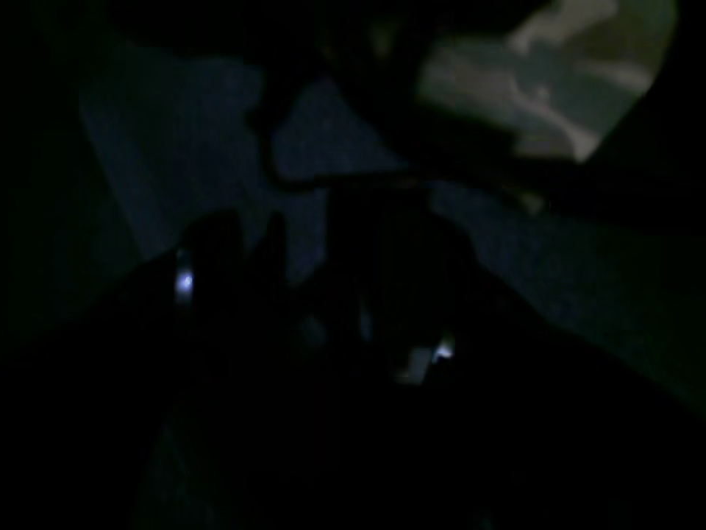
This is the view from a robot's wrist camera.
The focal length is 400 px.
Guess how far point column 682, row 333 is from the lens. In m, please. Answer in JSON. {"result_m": 0.107}
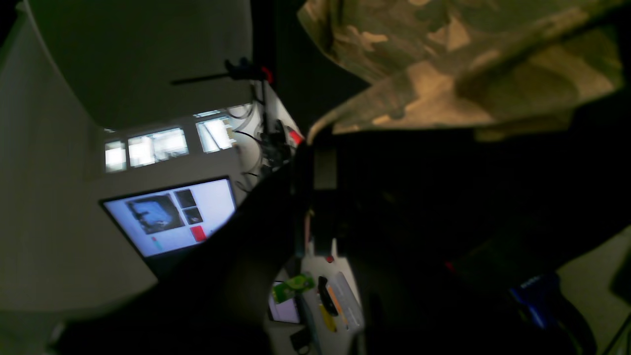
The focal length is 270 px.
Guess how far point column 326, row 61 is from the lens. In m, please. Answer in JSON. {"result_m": 0.383}
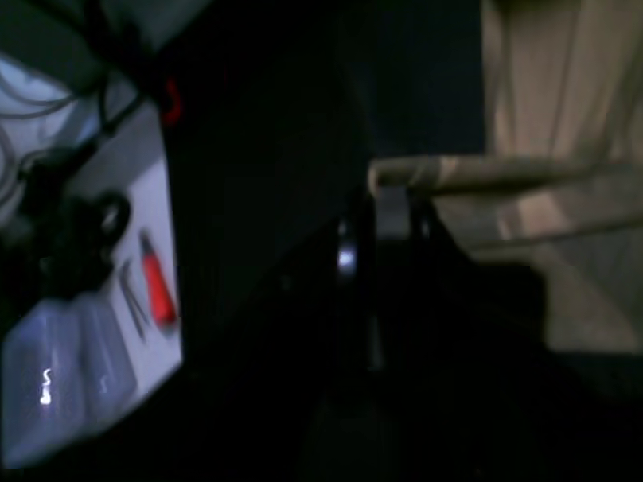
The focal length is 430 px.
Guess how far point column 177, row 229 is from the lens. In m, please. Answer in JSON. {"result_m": 0.444}
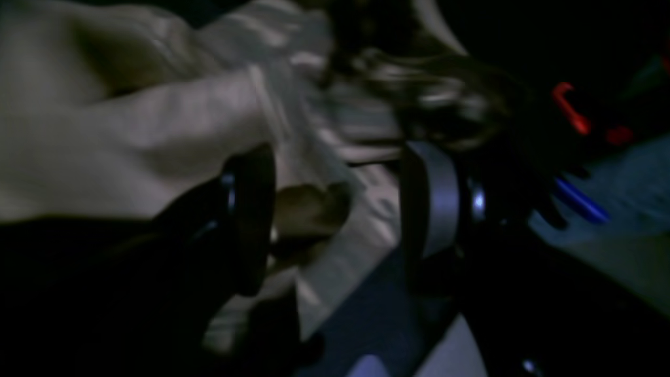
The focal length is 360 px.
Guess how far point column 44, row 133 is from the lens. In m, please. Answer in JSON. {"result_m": 0.161}
